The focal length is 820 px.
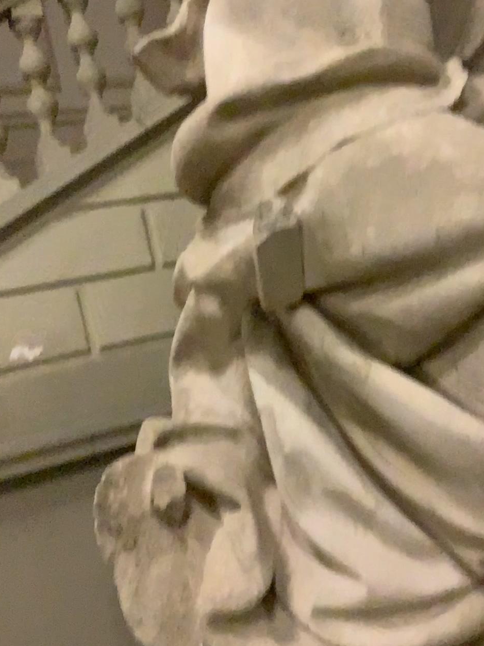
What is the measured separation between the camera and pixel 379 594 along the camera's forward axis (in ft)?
6.12

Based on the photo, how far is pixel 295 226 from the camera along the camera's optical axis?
5.55 ft

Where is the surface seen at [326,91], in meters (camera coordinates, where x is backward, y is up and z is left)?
(-1.77, 0.50, -0.18)

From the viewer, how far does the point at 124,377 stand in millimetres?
3459

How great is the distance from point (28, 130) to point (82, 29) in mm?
612

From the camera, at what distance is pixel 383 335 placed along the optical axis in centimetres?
170

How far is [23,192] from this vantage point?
3.37 meters

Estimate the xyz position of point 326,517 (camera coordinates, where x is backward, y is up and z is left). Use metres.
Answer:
(-1.89, -0.44, -0.19)

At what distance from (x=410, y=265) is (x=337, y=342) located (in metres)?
0.25

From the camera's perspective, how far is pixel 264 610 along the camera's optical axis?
6.42 ft

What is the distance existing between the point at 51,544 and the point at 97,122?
5.57 feet

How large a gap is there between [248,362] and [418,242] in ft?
2.17

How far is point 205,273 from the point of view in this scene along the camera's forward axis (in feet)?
6.16

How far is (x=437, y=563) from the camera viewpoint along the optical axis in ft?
6.06

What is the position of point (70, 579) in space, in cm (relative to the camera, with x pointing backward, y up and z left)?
(-299, -90, 60)

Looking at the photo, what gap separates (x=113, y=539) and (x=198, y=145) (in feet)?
3.15

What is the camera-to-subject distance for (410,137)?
5.44ft

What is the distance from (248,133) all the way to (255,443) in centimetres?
74
